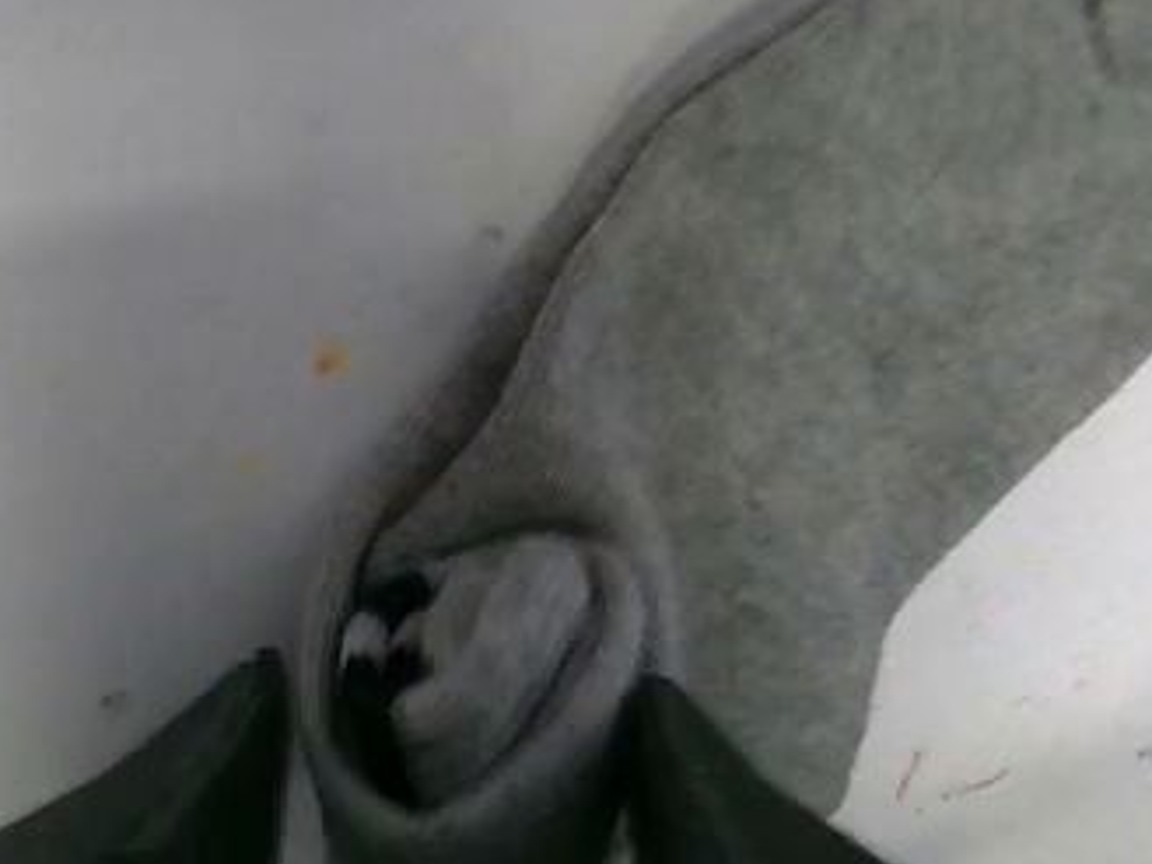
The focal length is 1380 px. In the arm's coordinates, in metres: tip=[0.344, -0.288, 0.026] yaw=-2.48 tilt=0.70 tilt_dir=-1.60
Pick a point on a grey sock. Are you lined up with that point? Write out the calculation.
Grey sock: pixel (810, 320)
Going straight down, the gripper lands at: (458, 699)
Offset right in the picture ≈ 0.050 m
Offset up in the picture ≈ 0.036 m
Picture right, in the arm's axes = (cos(yaw), sin(yaw)) = (cos(-2.48), sin(-2.48)) = (-0.789, -0.614)
Picture up, in the arm's axes = (-sin(yaw), cos(yaw)) = (0.614, -0.789)
Move = offset right × picture right + offset up × picture up = 0.050 × (-0.789, -0.614) + 0.036 × (0.614, -0.789) = (-0.017, -0.059) m
New position = tip + move = (0.344, -0.288) + (-0.017, -0.059) = (0.327, -0.347) m
Length of the move = √((-0.017)² + (-0.059)²) = 0.061 m
Lined up (within 0.02 m)? 0.061 ≥ 0.02, so no
